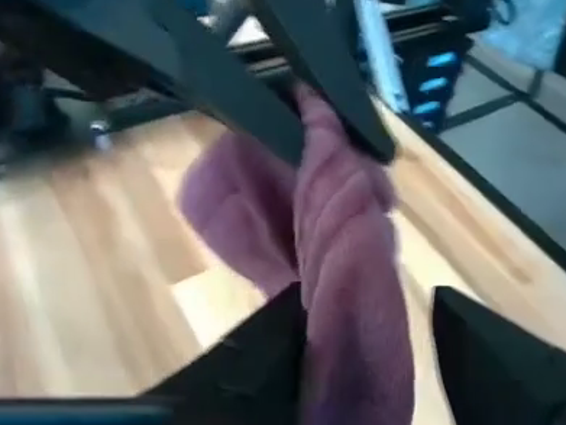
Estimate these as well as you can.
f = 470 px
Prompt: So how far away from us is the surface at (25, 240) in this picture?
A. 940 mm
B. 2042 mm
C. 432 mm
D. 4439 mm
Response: C. 432 mm

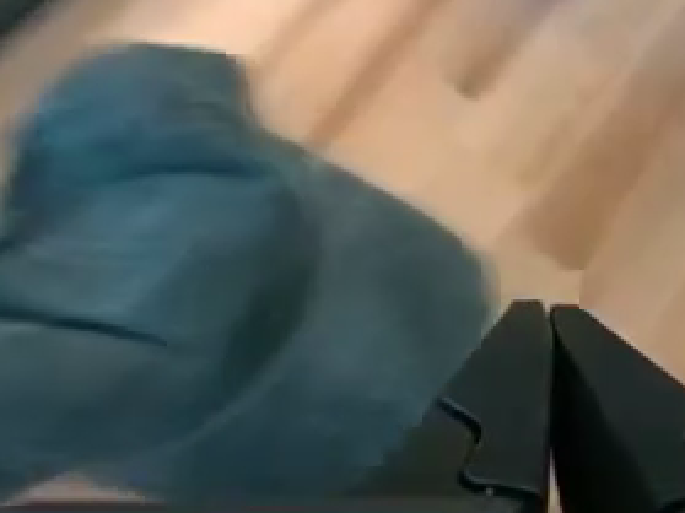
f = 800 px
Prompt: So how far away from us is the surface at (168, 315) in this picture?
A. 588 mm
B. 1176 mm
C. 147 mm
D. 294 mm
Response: D. 294 mm

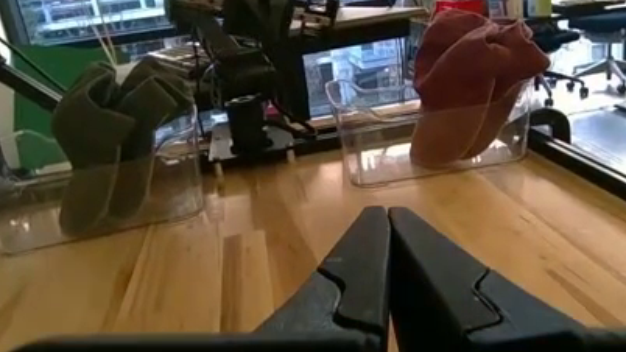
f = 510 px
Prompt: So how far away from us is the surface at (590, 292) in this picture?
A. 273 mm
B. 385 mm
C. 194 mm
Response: B. 385 mm

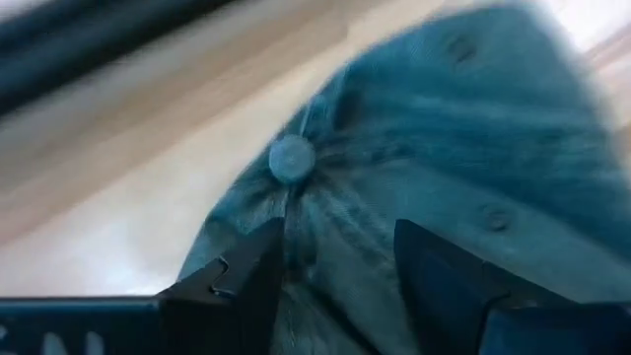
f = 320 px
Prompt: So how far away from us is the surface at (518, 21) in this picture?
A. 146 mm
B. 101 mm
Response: A. 146 mm

